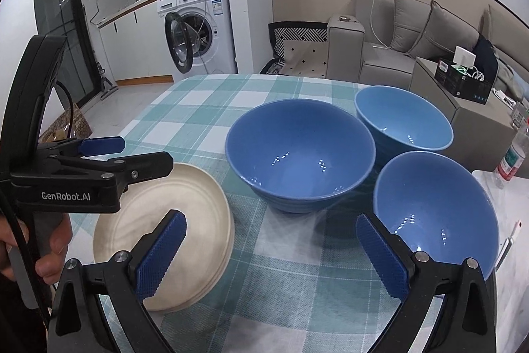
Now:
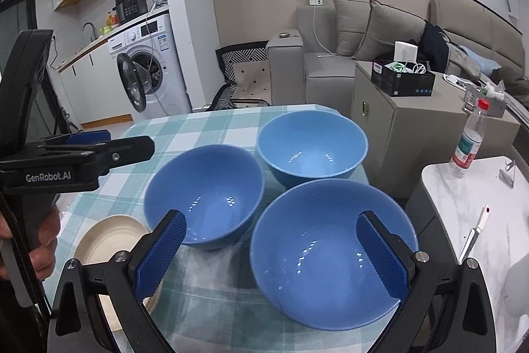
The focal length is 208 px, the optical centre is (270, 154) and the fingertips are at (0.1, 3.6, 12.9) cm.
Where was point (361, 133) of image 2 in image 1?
[446, 121]
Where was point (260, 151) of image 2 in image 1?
[362, 114]
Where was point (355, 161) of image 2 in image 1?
[442, 144]
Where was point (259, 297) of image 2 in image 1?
[345, 272]
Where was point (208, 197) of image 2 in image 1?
[294, 155]
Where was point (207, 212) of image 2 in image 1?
[290, 172]
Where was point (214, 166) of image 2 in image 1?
[305, 123]
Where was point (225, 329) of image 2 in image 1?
[304, 308]
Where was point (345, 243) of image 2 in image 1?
[434, 223]
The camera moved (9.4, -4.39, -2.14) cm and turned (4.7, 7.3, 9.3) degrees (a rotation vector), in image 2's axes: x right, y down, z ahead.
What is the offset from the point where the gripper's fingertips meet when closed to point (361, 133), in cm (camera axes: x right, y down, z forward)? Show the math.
Match in image 1: (446, 121)
Lens distortion: too large to triangulate
Depth ≈ 30.2 cm
Right of the camera ≈ 14.2 cm
Down from the camera ≈ -3.3 cm
From the fingertips = (right, down, depth) - fingertips = (14.2, -3.3, 30.2) - (0.1, 3.6, 12.9) = (14.1, -6.9, 17.3) cm
Between the fingers? no
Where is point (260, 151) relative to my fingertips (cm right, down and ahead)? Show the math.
Match in image 1: (362, 114)
Lens distortion: too large to triangulate
Depth ≈ 29.1 cm
Right of the camera = (x - centre x) · depth / focal length = (260 - 270) · 29.1 / 208 = -1.4 cm
Down from the camera = (y - centre y) · depth / focal length = (151 - 154) · 29.1 / 208 = -0.4 cm
From the fingertips = (right, down, depth) - fingertips = (-1.4, -0.4, 29.1) - (0.1, 3.6, 12.9) = (-1.5, -4.0, 16.2) cm
Between the fingers? no
